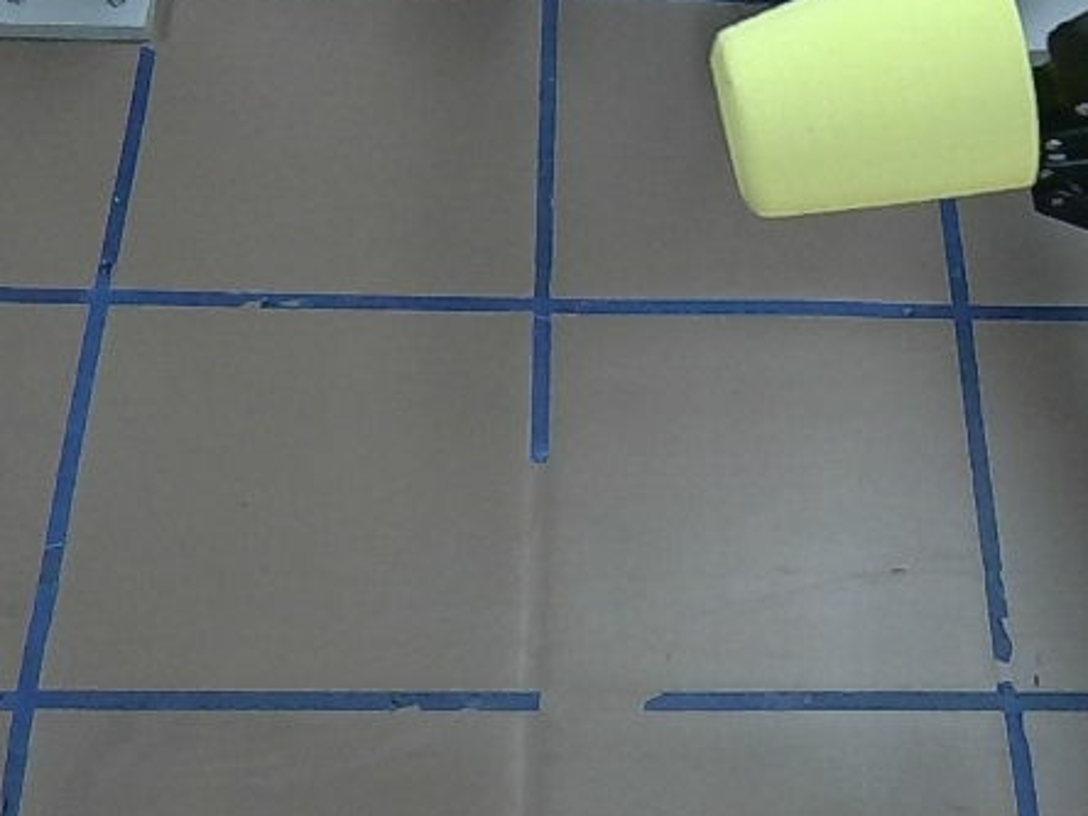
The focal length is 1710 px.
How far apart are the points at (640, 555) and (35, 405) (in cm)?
33.6
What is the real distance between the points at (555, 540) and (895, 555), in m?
0.180
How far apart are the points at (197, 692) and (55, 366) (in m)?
0.215
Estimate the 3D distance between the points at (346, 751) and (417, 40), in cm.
46.1
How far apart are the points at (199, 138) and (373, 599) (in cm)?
32.8
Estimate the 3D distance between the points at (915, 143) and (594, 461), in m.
0.451
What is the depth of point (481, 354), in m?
0.949
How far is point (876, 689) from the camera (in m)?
0.864
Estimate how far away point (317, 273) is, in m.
0.977
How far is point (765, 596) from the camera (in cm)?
88.6
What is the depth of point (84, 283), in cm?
96.0
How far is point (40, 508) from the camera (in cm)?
89.5
